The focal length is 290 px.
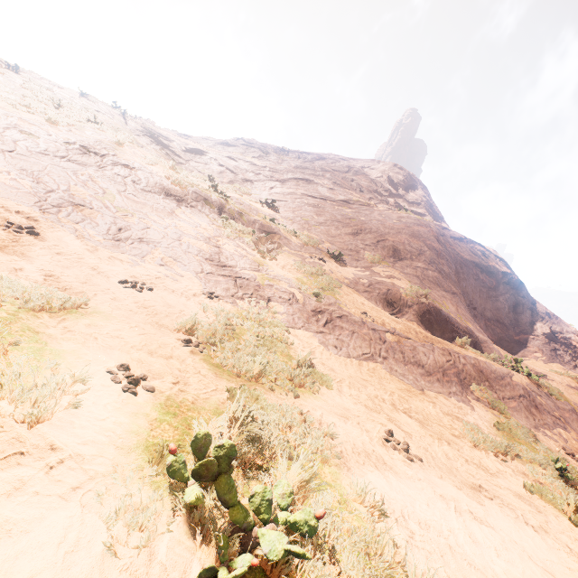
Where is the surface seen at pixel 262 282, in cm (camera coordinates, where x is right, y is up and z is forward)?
(-80, 20, 868)

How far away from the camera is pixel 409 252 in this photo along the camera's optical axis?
1694cm

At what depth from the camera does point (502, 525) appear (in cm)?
341

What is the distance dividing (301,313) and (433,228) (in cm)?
1660

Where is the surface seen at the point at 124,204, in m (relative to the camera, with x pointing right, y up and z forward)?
(-5.20, 2.66, 9.11)

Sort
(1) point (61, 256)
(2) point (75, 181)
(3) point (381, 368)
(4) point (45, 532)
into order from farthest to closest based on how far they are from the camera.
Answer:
(2) point (75, 181) > (3) point (381, 368) > (1) point (61, 256) > (4) point (45, 532)

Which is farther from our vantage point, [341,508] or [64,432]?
[341,508]

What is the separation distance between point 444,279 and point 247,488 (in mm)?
17363

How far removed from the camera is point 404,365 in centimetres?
800

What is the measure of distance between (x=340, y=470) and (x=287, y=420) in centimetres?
76

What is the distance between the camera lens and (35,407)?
2.05 m

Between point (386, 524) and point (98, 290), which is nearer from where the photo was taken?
point (386, 524)

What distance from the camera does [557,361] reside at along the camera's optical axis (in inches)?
682

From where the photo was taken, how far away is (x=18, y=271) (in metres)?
4.62

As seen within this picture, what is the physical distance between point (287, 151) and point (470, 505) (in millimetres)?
40437

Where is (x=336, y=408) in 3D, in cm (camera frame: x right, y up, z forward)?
(76, -192, 463)

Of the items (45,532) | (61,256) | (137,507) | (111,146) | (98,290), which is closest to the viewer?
(45,532)

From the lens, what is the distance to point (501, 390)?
894 cm

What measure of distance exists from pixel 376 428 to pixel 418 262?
14092 millimetres

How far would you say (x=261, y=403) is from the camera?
3.52 metres

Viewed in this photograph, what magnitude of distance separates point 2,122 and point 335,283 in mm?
12350

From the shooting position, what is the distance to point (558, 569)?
3.03 metres

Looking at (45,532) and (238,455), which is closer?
(45,532)
